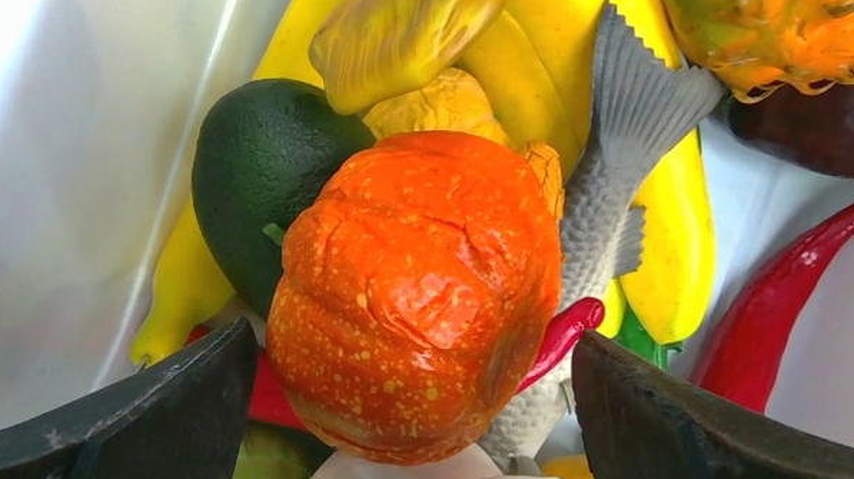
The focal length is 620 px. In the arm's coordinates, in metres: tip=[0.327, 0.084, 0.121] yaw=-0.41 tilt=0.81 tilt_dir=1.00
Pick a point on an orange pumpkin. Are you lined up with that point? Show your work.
Orange pumpkin: pixel (415, 276)
Spot straight below the gripper: (409, 345)
Offset right in the image ~ -0.003 m
Offset up in the image ~ 0.019 m
Image right, in the arm's axes = (cos(yaw), sin(yaw)) = (cos(-0.41), sin(-0.41)) = (0.917, -0.399)
Image up, in the arm's axes = (-sin(yaw), cos(yaw)) = (0.399, 0.917)
Move = offset right * image right + offset up * image up = -0.003 * (0.917, -0.399) + 0.019 * (0.399, 0.917) = (0.005, 0.019) m
New position = tip + move = (0.327, 0.084) + (0.005, 0.019) = (0.332, 0.103) m
Length of the move = sqrt(0.005**2 + 0.019**2) = 0.01965 m
Lined up (within 0.02 m)? 0.01965 < 0.02, so yes
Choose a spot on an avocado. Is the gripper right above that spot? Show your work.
Avocado: pixel (259, 178)
Spot straight below the gripper: (409, 345)
Offset right in the image ~ -0.036 m
Offset up in the image ~ 0.041 m
Image right, in the arm's axes = (cos(yaw), sin(yaw)) = (cos(-0.41), sin(-0.41)) = (0.917, -0.399)
Image up, in the arm's axes = (-sin(yaw), cos(yaw)) = (0.399, 0.917)
Move = offset right * image right + offset up * image up = -0.036 * (0.917, -0.399) + 0.041 * (0.399, 0.917) = (-0.017, 0.052) m
New position = tip + move = (0.327, 0.084) + (-0.017, 0.052) = (0.310, 0.136) m
Length of the move = sqrt((-0.017)**2 + 0.052**2) = 0.055 m
Lined up (within 0.02 m)? 0.055 >= 0.02, so no
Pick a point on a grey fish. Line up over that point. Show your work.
Grey fish: pixel (610, 190)
Spot straight below the gripper: (409, 345)
Offset right in the image ~ 0.073 m
Offset up in the image ~ 0.040 m
Image right, in the arm's axes = (cos(yaw), sin(yaw)) = (cos(-0.41), sin(-0.41)) = (0.917, -0.399)
Image up, in the arm's axes = (-sin(yaw), cos(yaw)) = (0.399, 0.917)
Move = offset right * image right + offset up * image up = 0.073 * (0.917, -0.399) + 0.040 * (0.399, 0.917) = (0.083, 0.008) m
New position = tip + move = (0.327, 0.084) + (0.083, 0.008) = (0.410, 0.092) m
Length of the move = sqrt(0.083**2 + 0.008**2) = 0.083 m
Already lined up (within 0.02 m)? 0.083 >= 0.02, so no
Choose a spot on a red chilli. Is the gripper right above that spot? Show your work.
Red chilli: pixel (781, 305)
Spot straight below the gripper: (409, 345)
Offset right in the image ~ 0.175 m
Offset up in the image ~ -0.006 m (measured in the arm's xy plane; from this camera angle, the point appears above the landing spot)
Image right, in the arm's axes = (cos(yaw), sin(yaw)) = (cos(-0.41), sin(-0.41)) = (0.917, -0.399)
Image up, in the arm's axes = (-sin(yaw), cos(yaw)) = (0.399, 0.917)
Move = offset right * image right + offset up * image up = 0.175 * (0.917, -0.399) + (-0.006) * (0.399, 0.917) = (0.158, -0.075) m
New position = tip + move = (0.327, 0.084) + (0.158, -0.075) = (0.485, 0.009) m
Length of the move = sqrt(0.158**2 + (-0.075)**2) = 0.175 m
Lined up (within 0.02 m)? 0.175 >= 0.02, so no
